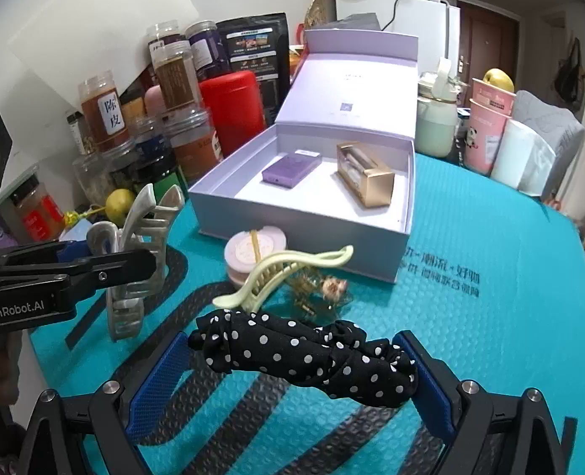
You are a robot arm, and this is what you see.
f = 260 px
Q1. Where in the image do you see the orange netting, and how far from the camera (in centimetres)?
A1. I can't spot any orange netting.

Q2. Locate a small gold-coloured ornament with one point.
A2. (322,294)

Q3. If I drew a straight line from pixel (449,401) to pixel (118,250), how long would it be? (Unit: centimetres)
A3. Around 19 cm

Q4. Give the pixel coordinates of the round pink compact.
A4. (254,249)

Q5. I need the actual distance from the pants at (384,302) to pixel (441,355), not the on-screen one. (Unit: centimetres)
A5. I can't tell, because I don't see any pants.

Q6. How much distance separates the camera from the black polka-dot scrunchie at (305,357)? (Unit: centimetres)
A6. Around 9 cm

Q7. Find a pale green hair clip. Give the pixel, then the depth in centimetres.
A7. (280,277), 18 cm

